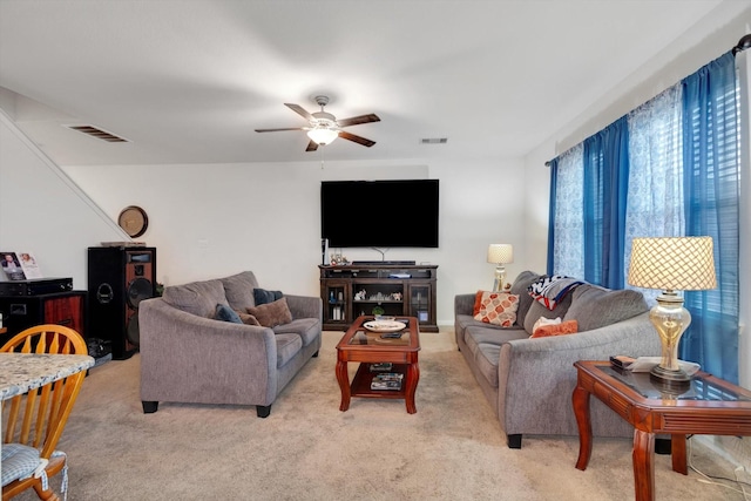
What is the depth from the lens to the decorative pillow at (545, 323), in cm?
271.9
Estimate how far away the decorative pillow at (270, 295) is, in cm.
382.2
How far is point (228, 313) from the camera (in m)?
2.822
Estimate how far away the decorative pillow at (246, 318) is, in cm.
312.1
